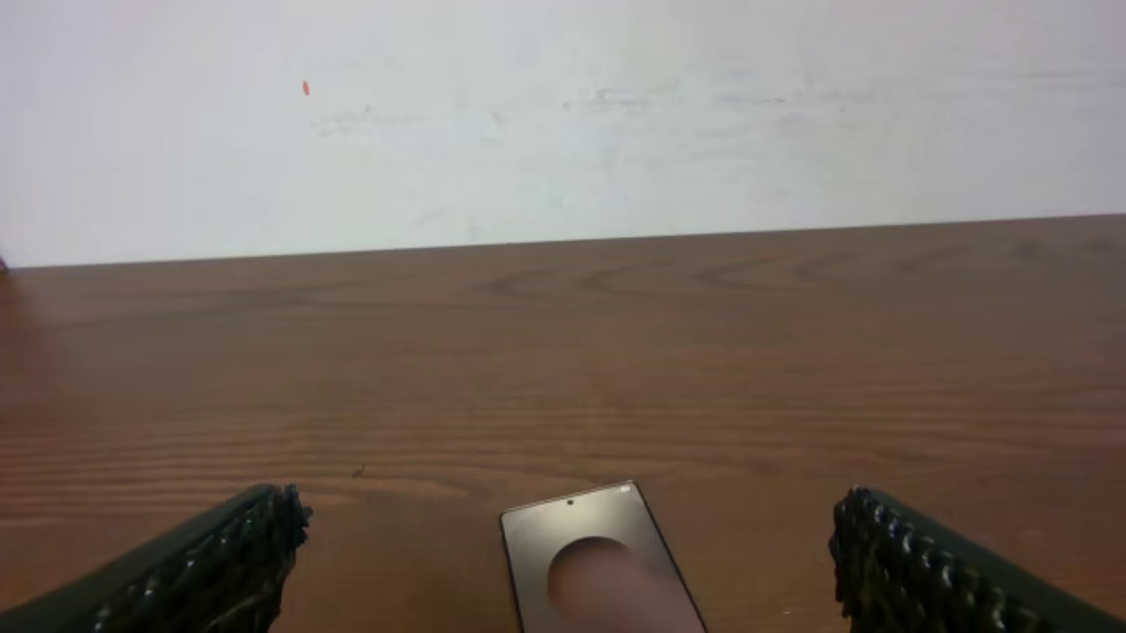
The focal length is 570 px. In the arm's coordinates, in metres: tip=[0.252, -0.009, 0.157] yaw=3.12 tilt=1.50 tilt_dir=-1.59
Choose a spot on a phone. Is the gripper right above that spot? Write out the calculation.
Phone: pixel (592, 568)
Where the gripper would land: below the image
Offset right in the image ≈ 0.009 m
Offset up in the image ≈ 0.111 m
Image right, in the arm's axes = (cos(yaw), sin(yaw)) = (cos(3.12), sin(3.12)) = (-1.000, 0.022)
Image up, in the arm's axes = (-sin(yaw), cos(yaw)) = (-0.022, -1.000)
Move = offset right * image right + offset up * image up = 0.009 * (-1.000, 0.022) + 0.111 * (-0.022, -1.000) = (-0.011, -0.111) m
Goal = tip + move = (0.252, -0.009) + (-0.011, -0.111) = (0.241, -0.120) m
Length of the move = sqrt((-0.011)^2 + (-0.111)^2) = 0.112 m
Lined up (within 0.02 m)? 0.112 >= 0.02, so no
